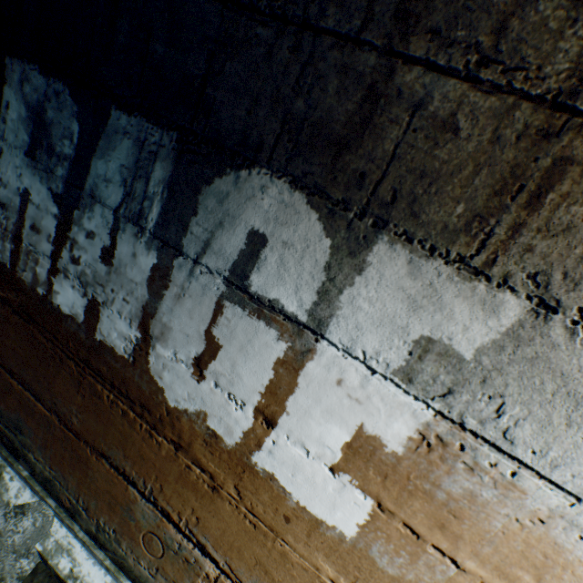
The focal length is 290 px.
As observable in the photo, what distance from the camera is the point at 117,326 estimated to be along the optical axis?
3.56 ft

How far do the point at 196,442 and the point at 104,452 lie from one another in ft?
1.65

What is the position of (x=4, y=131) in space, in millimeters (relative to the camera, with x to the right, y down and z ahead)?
(-1153, -642, 1170)

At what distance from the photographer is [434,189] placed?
66 centimetres

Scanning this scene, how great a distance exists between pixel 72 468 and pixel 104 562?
0.43 metres

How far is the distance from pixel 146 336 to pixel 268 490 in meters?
0.66

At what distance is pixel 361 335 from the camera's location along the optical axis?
30.2 inches

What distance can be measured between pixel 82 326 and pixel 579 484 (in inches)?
62.1

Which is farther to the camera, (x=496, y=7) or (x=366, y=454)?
(x=366, y=454)

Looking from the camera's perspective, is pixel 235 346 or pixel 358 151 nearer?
pixel 358 151

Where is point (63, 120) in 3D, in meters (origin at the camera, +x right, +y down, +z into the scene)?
(-0.82, -0.61, 1.05)

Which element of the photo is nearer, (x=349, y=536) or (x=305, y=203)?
(x=305, y=203)

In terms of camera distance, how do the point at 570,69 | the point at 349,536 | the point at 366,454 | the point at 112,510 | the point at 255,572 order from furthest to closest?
the point at 112,510
the point at 255,572
the point at 349,536
the point at 366,454
the point at 570,69

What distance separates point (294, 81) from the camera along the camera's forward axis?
2.41 feet

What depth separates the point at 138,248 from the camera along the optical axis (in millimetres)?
1000

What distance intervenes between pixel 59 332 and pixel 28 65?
1.01m

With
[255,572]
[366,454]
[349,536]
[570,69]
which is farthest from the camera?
[255,572]

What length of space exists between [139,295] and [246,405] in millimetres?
533

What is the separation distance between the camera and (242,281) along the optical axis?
87cm

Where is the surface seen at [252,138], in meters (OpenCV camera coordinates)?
(-0.11, -0.42, 0.80)

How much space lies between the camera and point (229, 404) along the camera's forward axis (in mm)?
951

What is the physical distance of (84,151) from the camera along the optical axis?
1030 millimetres

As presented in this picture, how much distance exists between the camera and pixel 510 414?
668 millimetres
